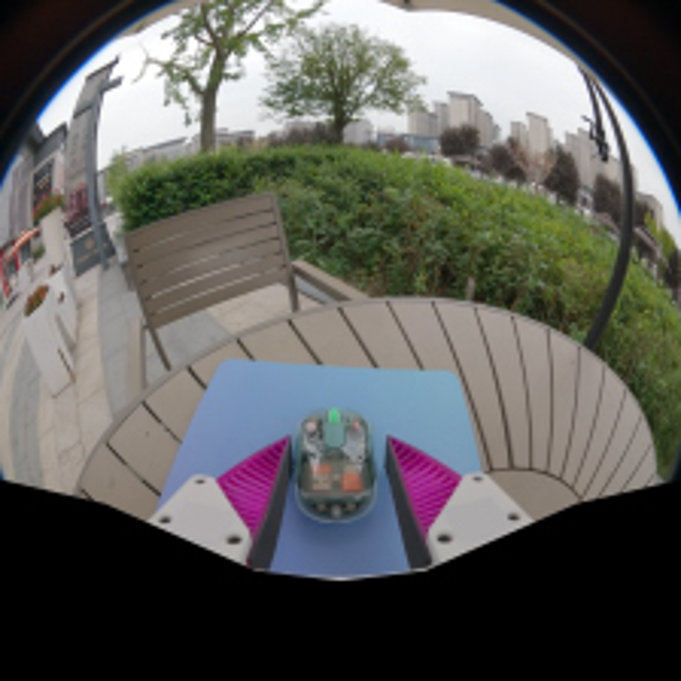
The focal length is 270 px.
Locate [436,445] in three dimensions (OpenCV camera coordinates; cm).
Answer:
(8.2, 9.1, 20.6)

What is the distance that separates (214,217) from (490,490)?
0.810m

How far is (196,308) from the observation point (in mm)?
661

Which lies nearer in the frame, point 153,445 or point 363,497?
point 363,497

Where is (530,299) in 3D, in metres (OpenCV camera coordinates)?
(1.011, -0.214, 1.142)

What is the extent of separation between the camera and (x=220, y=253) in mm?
676

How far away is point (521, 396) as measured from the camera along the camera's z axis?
9.73 inches

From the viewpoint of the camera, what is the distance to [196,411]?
22.7 centimetres

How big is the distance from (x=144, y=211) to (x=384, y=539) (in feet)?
10.291

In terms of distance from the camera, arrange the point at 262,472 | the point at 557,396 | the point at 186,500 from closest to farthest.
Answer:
the point at 186,500, the point at 262,472, the point at 557,396

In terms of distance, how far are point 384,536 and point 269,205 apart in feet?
2.754

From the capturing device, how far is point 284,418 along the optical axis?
229 mm

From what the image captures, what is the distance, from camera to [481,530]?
2.37 inches

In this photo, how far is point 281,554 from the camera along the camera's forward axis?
0.134 m

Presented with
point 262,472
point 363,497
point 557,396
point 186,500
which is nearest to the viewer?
point 186,500

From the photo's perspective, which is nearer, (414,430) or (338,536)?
(338,536)

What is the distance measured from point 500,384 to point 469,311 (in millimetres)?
151

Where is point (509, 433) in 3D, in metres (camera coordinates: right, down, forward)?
(0.167, 0.093, 0.213)

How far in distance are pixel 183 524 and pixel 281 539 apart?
114mm

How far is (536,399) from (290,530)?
28.6 centimetres

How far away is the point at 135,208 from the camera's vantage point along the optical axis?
72.40 inches

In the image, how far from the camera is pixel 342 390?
0.256 meters
